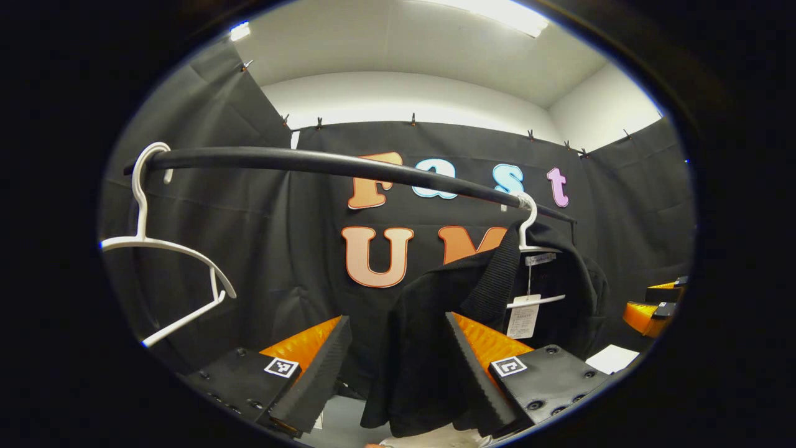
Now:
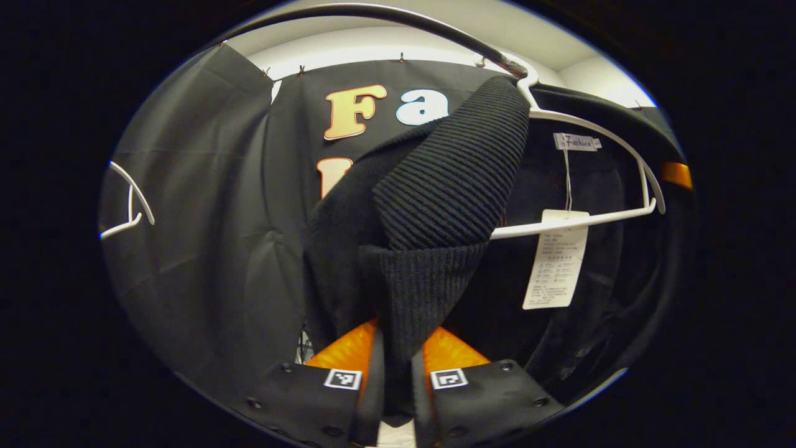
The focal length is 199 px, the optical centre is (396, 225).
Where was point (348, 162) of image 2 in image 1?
[371, 232]
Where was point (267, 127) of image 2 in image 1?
[290, 186]
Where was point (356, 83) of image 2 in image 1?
[374, 148]
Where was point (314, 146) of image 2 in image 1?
[337, 213]
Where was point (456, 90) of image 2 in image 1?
[462, 158]
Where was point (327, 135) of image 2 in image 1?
[351, 204]
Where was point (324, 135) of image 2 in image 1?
[349, 204]
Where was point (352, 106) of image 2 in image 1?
hidden
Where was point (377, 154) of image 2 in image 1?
[452, 277]
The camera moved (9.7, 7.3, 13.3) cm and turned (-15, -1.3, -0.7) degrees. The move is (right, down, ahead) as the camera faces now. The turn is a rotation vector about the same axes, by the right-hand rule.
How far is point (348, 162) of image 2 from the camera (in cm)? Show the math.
Match in image 1: (371, 232)
Lens distortion: too large to triangulate
Estimated depth ≈ 71.0 cm
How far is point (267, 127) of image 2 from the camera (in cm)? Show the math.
Match in image 1: (290, 186)
Lens distortion: too large to triangulate
Estimated depth ≈ 69.2 cm
